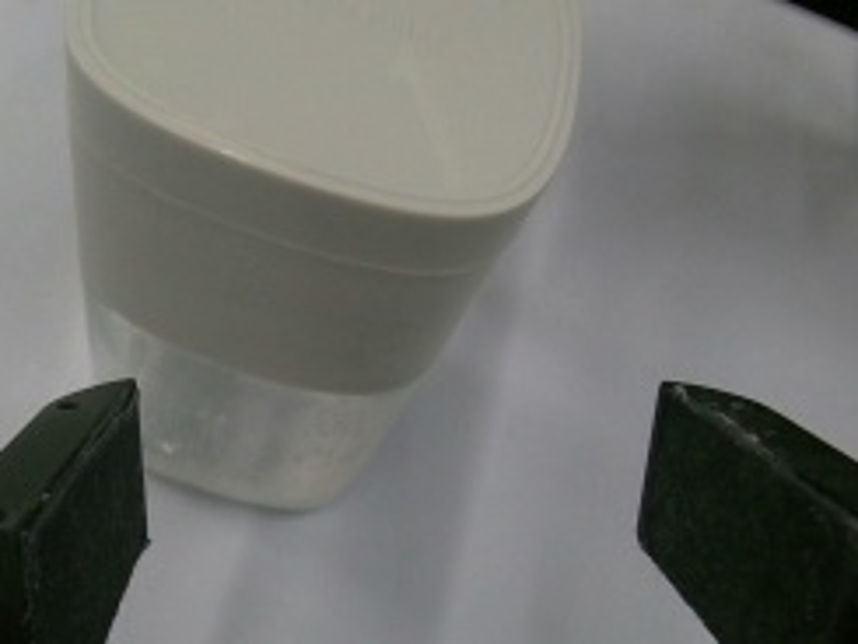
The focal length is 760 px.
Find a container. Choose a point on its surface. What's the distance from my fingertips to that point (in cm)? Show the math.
Where the fingertips would meet: at (386, 433), depth ≈ 11.2 cm
Container: at (222, 166), depth ≈ 9.8 cm
Ahead = object depth - fingertip depth = 9.8 - 11.2 = -1.4 cm
Right of the fingertips ≈ -2.2 cm
Down from the fingertips ≈ -3.5 cm
Distance = sqrt(ahead^2 + right^2 + down^2) = sqrt((-1.4)^2 + (-2.2)^2 + (-3.5)^2) = 4.4 cm
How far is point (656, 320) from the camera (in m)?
0.251
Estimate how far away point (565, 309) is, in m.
0.245
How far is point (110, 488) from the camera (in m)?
0.090
